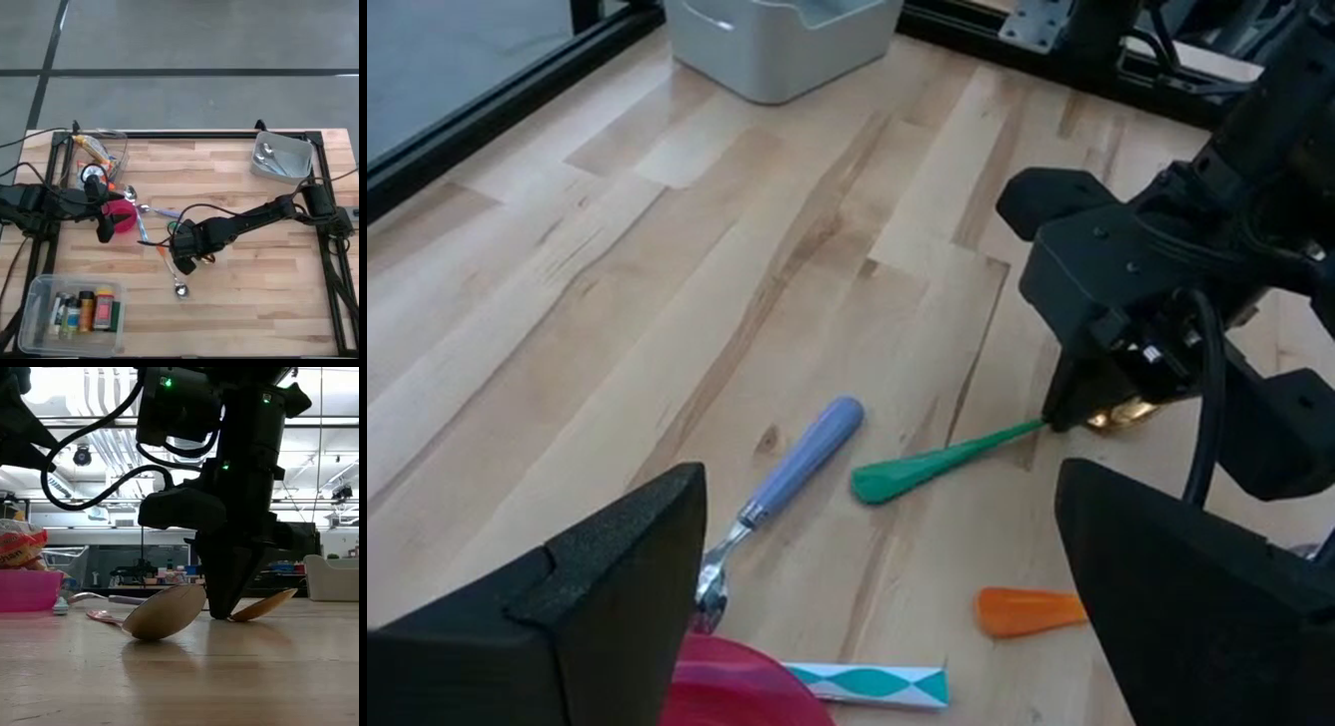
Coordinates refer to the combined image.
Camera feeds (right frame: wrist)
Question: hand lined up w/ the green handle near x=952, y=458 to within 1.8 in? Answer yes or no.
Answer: no

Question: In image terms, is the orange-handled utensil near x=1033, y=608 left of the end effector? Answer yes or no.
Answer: no

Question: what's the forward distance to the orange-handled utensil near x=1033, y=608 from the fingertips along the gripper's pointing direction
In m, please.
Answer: 0.139 m

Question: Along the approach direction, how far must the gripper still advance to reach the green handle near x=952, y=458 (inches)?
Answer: 7.8 in

